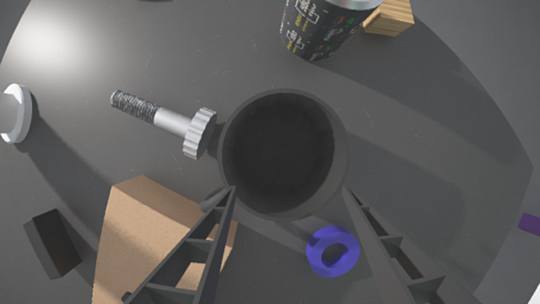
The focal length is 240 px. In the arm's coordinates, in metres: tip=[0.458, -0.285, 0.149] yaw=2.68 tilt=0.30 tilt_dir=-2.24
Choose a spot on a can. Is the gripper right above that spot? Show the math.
Can: pixel (322, 24)
Going straight down, the gripper lands at: (277, 167)
Gap right in the image ≈ 0.027 m
Gap up in the image ≈ 0.113 m
Image right, in the arm's axes = (cos(yaw), sin(yaw)) = (cos(2.68), sin(2.68)) = (-0.895, 0.445)
Image up, in the arm's axes = (-sin(yaw), cos(yaw)) = (-0.445, -0.895)
Move = gap right · image right + gap up · image up = 0.027 · (-0.895, 0.445) + 0.113 · (-0.445, -0.895) = (-0.074, -0.089) m
New position = tip + move = (0.458, -0.285) + (-0.074, -0.089) = (0.384, -0.374) m
Length of the move = √((-0.074)² + (-0.089)²) = 0.116 m
Lined up (within 0.02 m)? 0.116 ≥ 0.02, so no
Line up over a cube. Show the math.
Cube: pixel (390, 18)
Going straight down, the gripper lands at: (277, 167)
Gap right in the image ≈ 0.114 m
Gap up in the image ≈ 0.155 m
Image right, in the arm's axes = (cos(yaw), sin(yaw)) = (cos(2.68), sin(2.68)) = (-0.895, 0.445)
Image up, in the arm's axes = (-sin(yaw), cos(yaw)) = (-0.445, -0.895)
Move = gap right · image right + gap up · image up = 0.114 · (-0.895, 0.445) + 0.155 · (-0.445, -0.895) = (-0.171, -0.088) m
New position = tip + move = (0.458, -0.285) + (-0.171, -0.088) = (0.287, -0.373) m
Length of the move = √((-0.171)² + (-0.088)²) = 0.192 m
Lined up before moving (within 0.02 m)? 0.192 ≥ 0.02, so no
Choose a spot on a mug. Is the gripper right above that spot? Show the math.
Mug: pixel (282, 155)
Going straight down, the gripper lands at: (277, 167)
Gap right in the image ≈ 0.005 m
Gap up in the image ≈ 0.012 m
Image right, in the arm's axes = (cos(yaw), sin(yaw)) = (cos(2.68), sin(2.68)) = (-0.895, 0.445)
Image up, in the arm's axes = (-sin(yaw), cos(yaw)) = (-0.445, -0.895)
Move = gap right · image right + gap up · image up = 0.005 · (-0.895, 0.445) + 0.012 · (-0.445, -0.895) = (-0.010, -0.009) m
New position = tip + move = (0.458, -0.285) + (-0.010, -0.009) = (0.448, -0.294) m
Length of the move = √((-0.010)² + (-0.009)²) = 0.013 m
Lined up (within 0.02 m)? 0.013 < 0.02, so yes
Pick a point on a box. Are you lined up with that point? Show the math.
Box: pixel (144, 237)
Going straight down, the gripper lands at: (277, 167)
Gap right in the image ≈ -0.120 m
Gap up in the image ≈ -0.055 m
Image right, in the arm's axes = (cos(yaw), sin(yaw)) = (cos(2.68), sin(2.68)) = (-0.895, 0.445)
Image up, in the arm's axes = (-sin(yaw), cos(yaw)) = (-0.445, -0.895)
Move = gap right · image right + gap up · image up = -0.120 · (-0.895, 0.445) + (-0.055) · (-0.445, -0.895) = (0.132, -0.004) m
New position = tip + move = (0.458, -0.285) + (0.132, -0.004) = (0.590, -0.289) m
Length of the move = √(0.132² + (-0.004)²) = 0.132 m
Lined up (within 0.02 m)? 0.132 ≥ 0.02, so no
